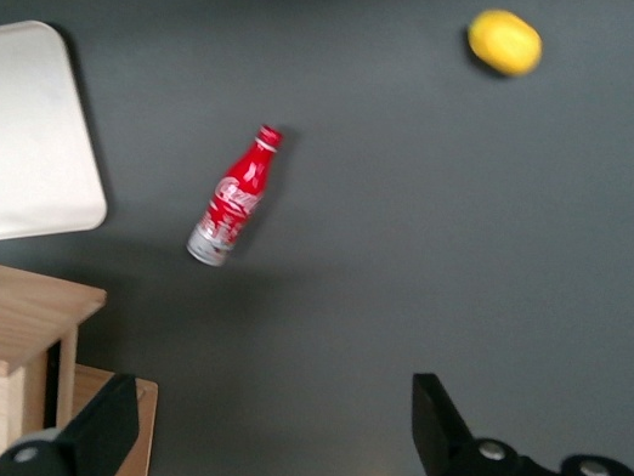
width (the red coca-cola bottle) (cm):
5.1
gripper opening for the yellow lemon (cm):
5.6
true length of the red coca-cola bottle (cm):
18.9
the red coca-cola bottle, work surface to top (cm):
3.9
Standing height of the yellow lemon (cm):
2.5
